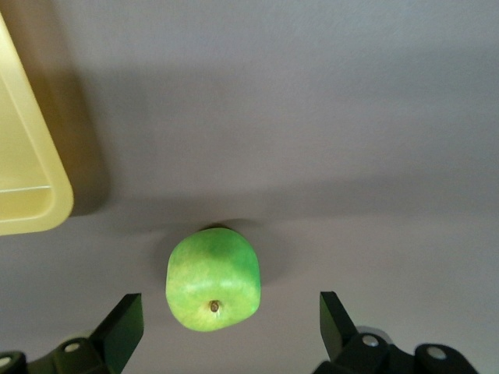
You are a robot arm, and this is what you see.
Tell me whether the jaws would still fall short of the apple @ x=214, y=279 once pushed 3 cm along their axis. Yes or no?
yes

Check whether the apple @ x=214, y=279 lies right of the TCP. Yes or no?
no

